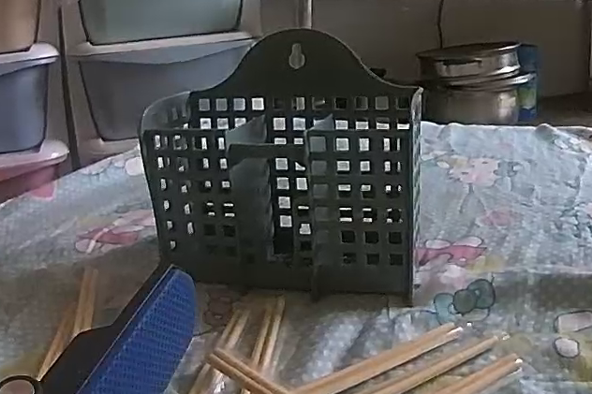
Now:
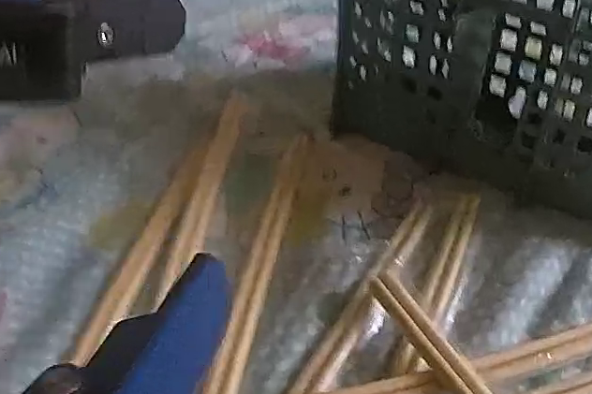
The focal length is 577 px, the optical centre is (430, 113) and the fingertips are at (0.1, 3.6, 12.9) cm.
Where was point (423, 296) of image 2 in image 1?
[250, 363]
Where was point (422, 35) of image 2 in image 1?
[213, 190]
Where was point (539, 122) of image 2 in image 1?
[311, 230]
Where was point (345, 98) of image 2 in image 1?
[169, 255]
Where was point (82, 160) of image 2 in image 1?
out of view
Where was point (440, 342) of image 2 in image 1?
[266, 383]
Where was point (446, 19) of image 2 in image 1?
[223, 173]
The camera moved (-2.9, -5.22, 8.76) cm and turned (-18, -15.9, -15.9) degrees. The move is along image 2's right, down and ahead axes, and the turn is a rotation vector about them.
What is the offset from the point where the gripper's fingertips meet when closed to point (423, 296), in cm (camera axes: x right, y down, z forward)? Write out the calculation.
Match in image 1: (250, 363)
Lens distortion: too large to triangulate
Estimated depth ≈ 21.6 cm
Right of the camera ≈ -0.3 cm
Down from the camera ≈ 7.1 cm
Offset = (right, down, depth) - fingertips = (-0.3, 7.1, 21.6) - (0.1, 3.6, 12.9) = (-0.4, 3.5, 8.7) cm
Would the fingertips close on that exact spot? no
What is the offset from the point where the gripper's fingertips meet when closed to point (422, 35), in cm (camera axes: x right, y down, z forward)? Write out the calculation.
Match in image 1: (213, 190)
Lens distortion: large, but it has little effect on this depth
With the camera's turn undone = (213, 190) rotated by (18, 15.9, 15.9) degrees = (392, -29)
Shift in y = -29 - 35 = -64 px
Pixels from centre = -29 - 113 = -142 px
Depth = (focal length · move down - pixels from centre · move ahead) / shift = (577 · (-5.22) - (-142) · 8.76) / (-64) = (-3011.94 - (-1243.92)) / (-64) = -1768.02 / (-64) = 27.6 cm
Right of the camera = (x - centre x) · depth / focal length = (422 - 430) · 27.6 / 577 = -0.4 cm
Down from the camera = (y - centre y) · depth / focal length = (35 - 113) · 27.6 / 577 = -3.7 cm
Offset = (right, down, depth) - fingertips = (-0.4, -3.7, 27.6) - (0.1, 3.6, 12.9) = (-0.5, -7.3, 14.7) cm
Would the fingertips close on that exact spot? no
